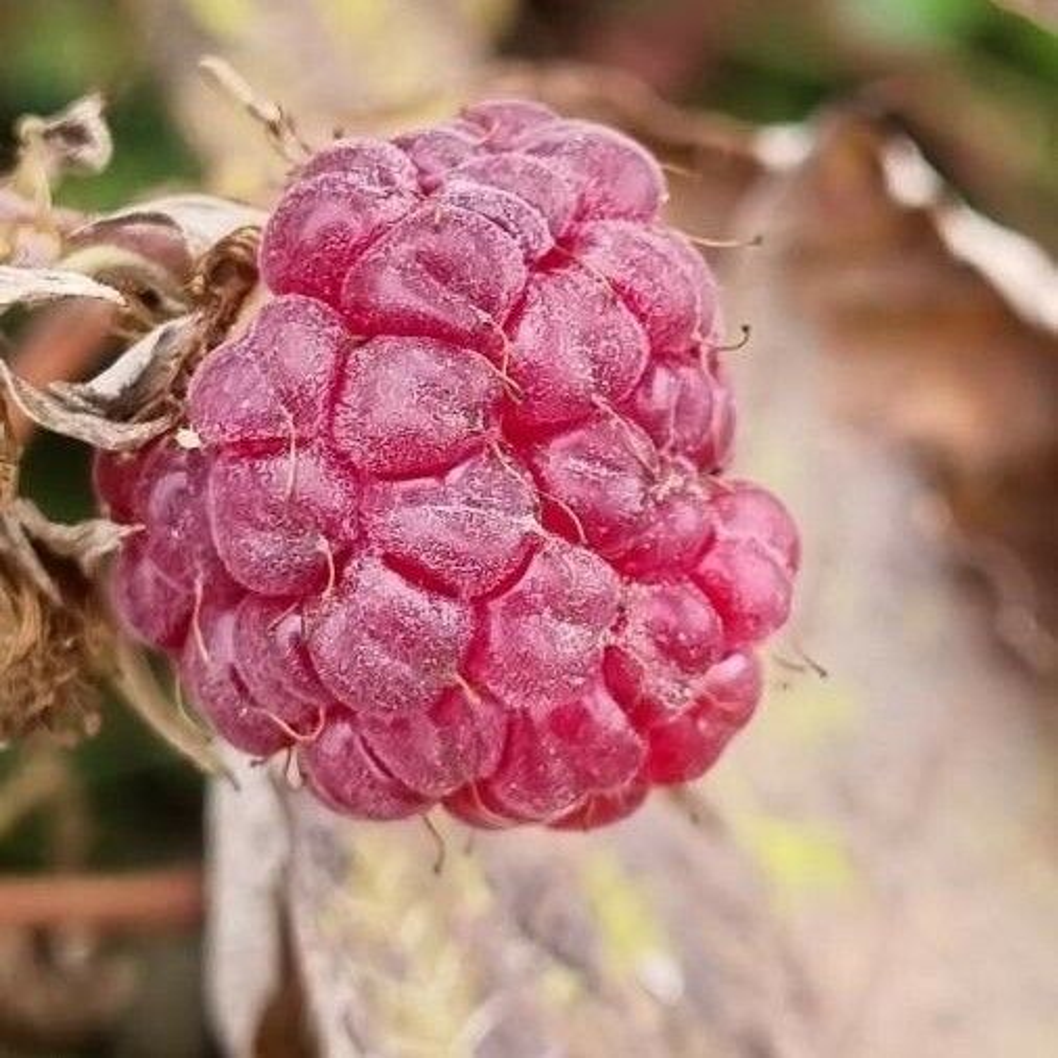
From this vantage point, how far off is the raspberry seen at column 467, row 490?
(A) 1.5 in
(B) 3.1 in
B

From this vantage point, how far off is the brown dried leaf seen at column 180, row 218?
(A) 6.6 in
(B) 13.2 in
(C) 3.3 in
C

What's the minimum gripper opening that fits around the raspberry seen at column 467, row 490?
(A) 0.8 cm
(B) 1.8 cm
B

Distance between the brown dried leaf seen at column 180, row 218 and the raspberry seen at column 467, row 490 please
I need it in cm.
1.2 cm.

